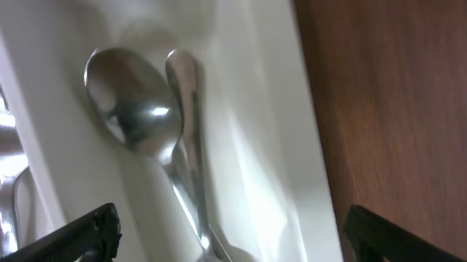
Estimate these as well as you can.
Measured in the wrist cam image, the plain steel spoon at column 136, row 105's vertical distance from the end effector's aim line is 2.8 cm up.
The plain steel spoon at column 136, row 105 lies to the gripper's left.
Only counting the approach direction, the plain steel spoon at column 136, row 105 is forward of the fingertip plane by 5.6 cm.
